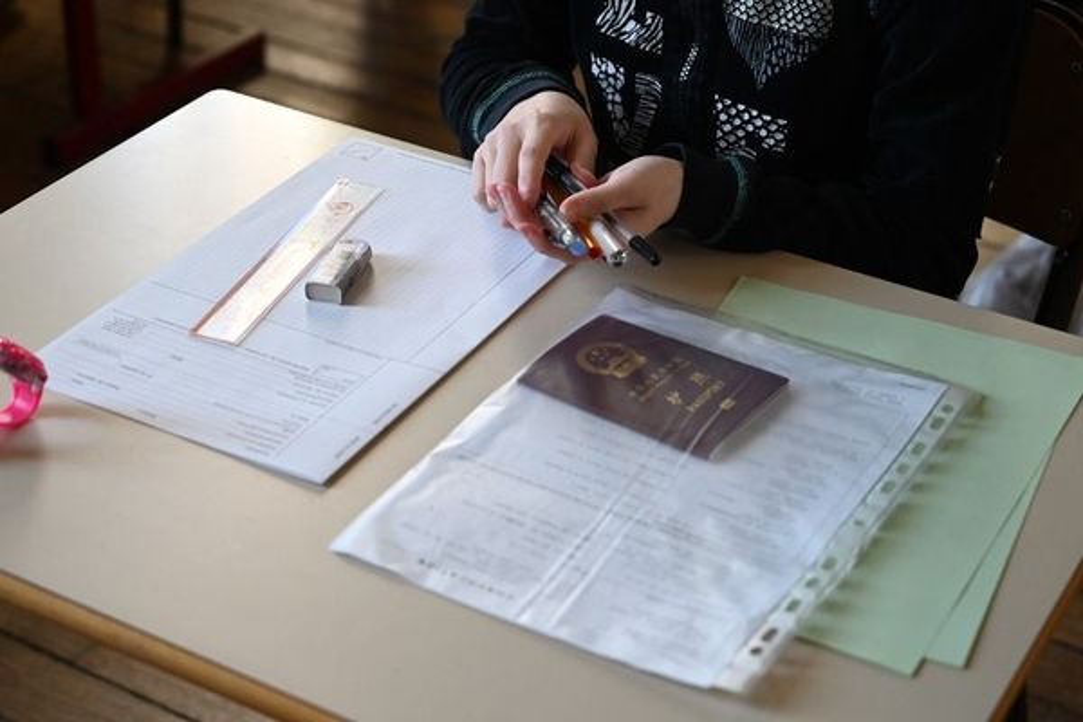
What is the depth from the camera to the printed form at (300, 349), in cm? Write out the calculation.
Edges: (120, 415), (470, 173)
Physical size across the line of sight ≈ 25.6 cm
Size in pixels = √((470 - 120)² + (415 - 173)²) = 426 px
Focal length ≈ 2350 px
Depth = focal length · physical size / size in pixels = 2350 · 25.6 / 426 = 141.2 cm
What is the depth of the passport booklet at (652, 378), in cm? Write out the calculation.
Edges: (518, 379), (787, 384)
Physical size across the line of sight ≈ 15.7 cm
Size in pixels = √((787 - 518)² + (384 - 379)²) = 269 px
Depth = focal length · physical size / size in pixels = 2350 · 15.7 / 269 = 137.2 cm
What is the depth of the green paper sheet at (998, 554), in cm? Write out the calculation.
Edges: (1048, 456), (944, 664)
Physical size across the line of sight ≈ 12.1 cm
Size in pixels = √((1048 - 944)² + (664 - 456)²) = 233 px
Depth = focal length · physical size / size in pixels = 2350 · 12.1 / 233 = 122.0 cm
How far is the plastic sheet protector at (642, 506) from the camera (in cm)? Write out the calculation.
Edges: (333, 551), (967, 394)
Physical size across the line of sight ≈ 35.9 cm
Size in pixels = √((967 - 333)² + (551 - 394)²) = 653 px
Depth = focal length · physical size / size in pixels = 2350 · 35.9 / 653 = 129.2 cm
